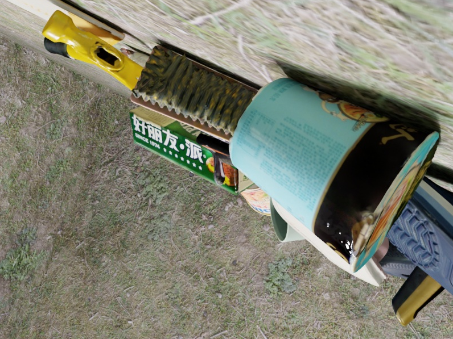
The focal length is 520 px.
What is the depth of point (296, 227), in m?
0.59
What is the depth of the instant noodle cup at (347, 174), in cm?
37.3
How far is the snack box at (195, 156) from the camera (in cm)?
80.3
